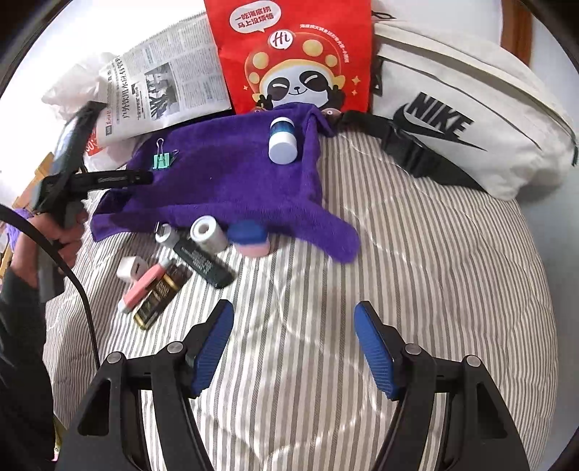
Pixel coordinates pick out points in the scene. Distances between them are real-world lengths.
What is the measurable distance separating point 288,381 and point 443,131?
1.087ft

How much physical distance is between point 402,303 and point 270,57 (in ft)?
1.170

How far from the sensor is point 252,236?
18.8cm

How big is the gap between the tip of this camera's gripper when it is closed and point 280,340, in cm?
5.9

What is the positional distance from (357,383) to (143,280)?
0.761ft

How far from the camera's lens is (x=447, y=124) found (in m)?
0.205

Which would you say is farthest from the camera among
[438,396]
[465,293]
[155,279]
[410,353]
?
[155,279]

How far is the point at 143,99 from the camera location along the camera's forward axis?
0.274 meters

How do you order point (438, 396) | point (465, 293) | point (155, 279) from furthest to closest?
1. point (155, 279)
2. point (465, 293)
3. point (438, 396)

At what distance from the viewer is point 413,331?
0.158 metres

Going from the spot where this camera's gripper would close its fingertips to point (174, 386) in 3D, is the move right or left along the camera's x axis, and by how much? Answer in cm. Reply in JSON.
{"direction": "left", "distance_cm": 3.8}

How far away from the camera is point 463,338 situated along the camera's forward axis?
0.471ft

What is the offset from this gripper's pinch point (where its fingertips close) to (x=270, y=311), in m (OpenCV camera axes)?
(-0.022, 0.019, 0.056)

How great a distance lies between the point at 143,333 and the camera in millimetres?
182

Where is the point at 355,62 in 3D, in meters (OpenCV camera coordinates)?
(0.088, -0.263, 0.230)

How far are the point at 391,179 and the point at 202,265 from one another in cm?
23.8

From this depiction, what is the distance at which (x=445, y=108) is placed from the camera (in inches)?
7.57

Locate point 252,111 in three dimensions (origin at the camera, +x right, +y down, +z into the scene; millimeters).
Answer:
(-70, -227, 323)

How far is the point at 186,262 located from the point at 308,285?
12.6cm

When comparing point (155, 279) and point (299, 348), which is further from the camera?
point (155, 279)

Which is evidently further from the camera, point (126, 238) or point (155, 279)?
point (126, 238)

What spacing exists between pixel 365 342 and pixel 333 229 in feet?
0.365

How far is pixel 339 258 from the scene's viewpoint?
19.5cm

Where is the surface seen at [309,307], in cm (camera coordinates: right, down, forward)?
(1.2, 5.1, 18.2)

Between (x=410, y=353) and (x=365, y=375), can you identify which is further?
(x=365, y=375)

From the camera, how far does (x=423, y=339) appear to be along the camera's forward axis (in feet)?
0.499

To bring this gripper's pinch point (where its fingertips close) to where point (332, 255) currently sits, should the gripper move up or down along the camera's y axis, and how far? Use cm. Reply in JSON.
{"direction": "up", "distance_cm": 2.8}
